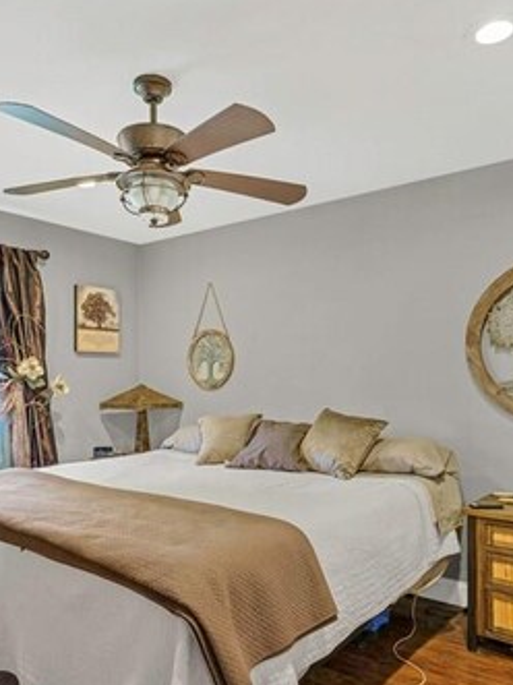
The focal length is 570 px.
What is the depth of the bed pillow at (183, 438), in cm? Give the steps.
Edges: (161, 444), (200, 443)
Real size ≈ 29.8 cm
Size in the image = √((200 - 161)² + (444 - 443)²) = 39 px
Depth = focal length × real size / size in the image = 570 × 29.8 / 39 = 435.5 cm
